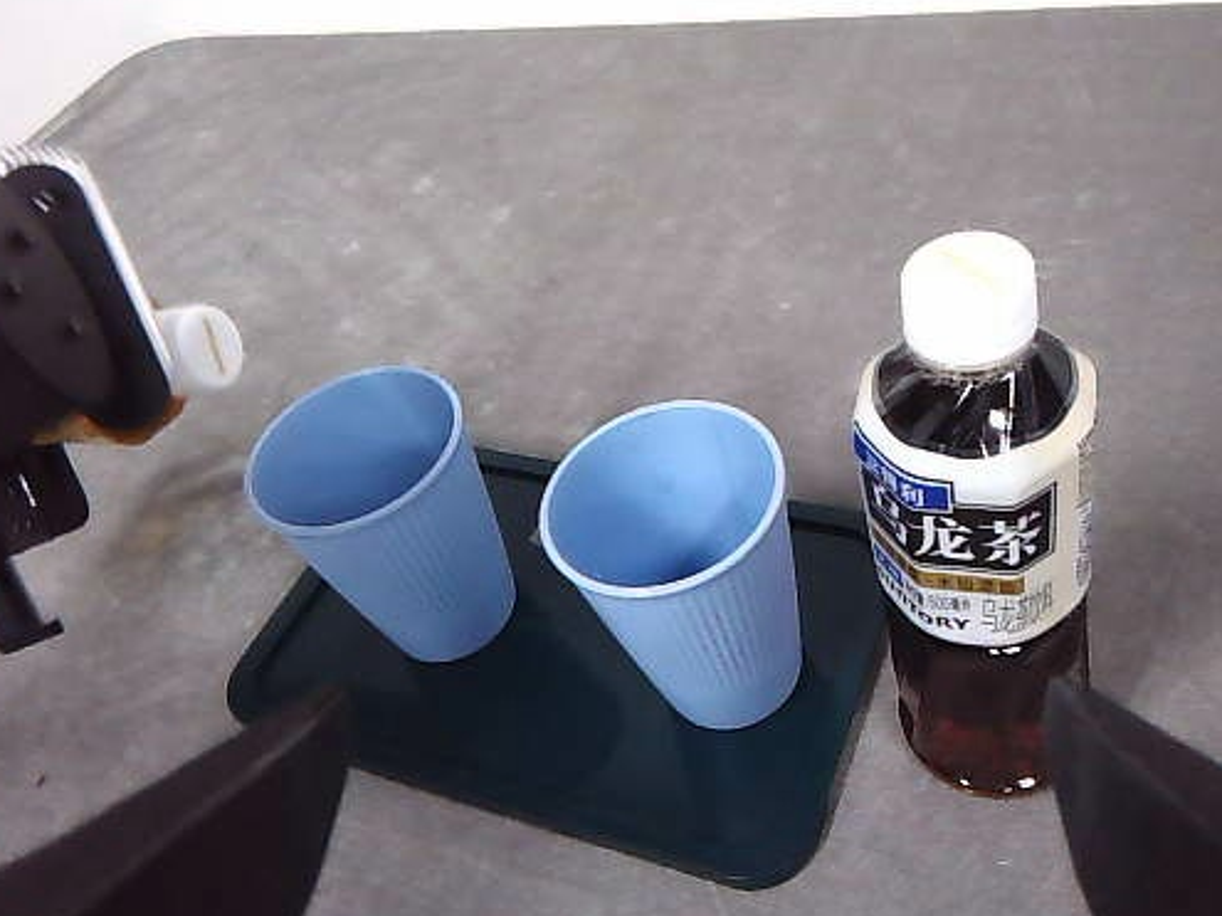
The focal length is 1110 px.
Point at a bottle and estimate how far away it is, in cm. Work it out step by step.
Location: (976, 411)
Endpoints: (867, 511), (1089, 517)
Size in the image = sqrt((1089 - 867)^2 + (517 - 511)^2) = 222 px
Real size ≈ 5.6 cm
Distance from the camera = focal length * real size / size in the image = 1110 * 5.6 / 222 = 28.0 cm
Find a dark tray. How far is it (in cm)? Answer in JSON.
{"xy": [541, 732], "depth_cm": 43.1}
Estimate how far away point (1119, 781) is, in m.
0.102
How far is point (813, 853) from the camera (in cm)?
37.8
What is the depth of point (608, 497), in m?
0.397
